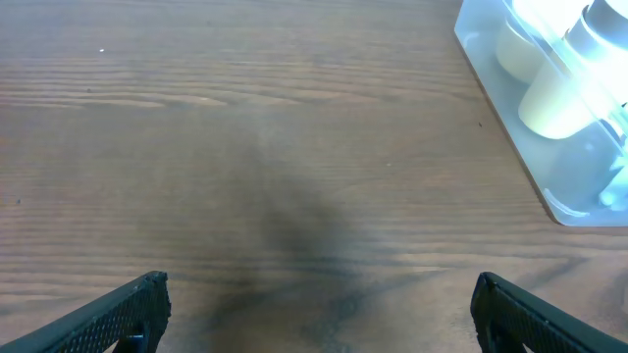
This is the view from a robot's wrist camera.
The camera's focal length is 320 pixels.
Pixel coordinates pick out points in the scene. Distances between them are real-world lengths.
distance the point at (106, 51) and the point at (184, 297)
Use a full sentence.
distance from the point at (106, 51) to the point at (184, 297) is roughly 305 millimeters
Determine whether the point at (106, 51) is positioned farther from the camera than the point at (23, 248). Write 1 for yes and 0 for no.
1
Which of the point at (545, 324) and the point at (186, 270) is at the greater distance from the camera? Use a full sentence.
Ranking the point at (545, 324) and the point at (186, 270) by depth, the farther comes out as the point at (186, 270).
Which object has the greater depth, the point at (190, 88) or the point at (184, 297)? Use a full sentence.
Of the point at (190, 88) and the point at (184, 297), the more remote from the camera is the point at (190, 88).
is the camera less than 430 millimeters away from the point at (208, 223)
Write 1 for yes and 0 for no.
1
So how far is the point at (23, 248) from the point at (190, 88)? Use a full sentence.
The estimated distance from the point at (190, 88) to the point at (23, 248) is 195 millimeters.
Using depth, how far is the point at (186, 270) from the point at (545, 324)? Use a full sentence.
The actual distance between the point at (186, 270) and the point at (545, 324) is close to 214 millimeters.
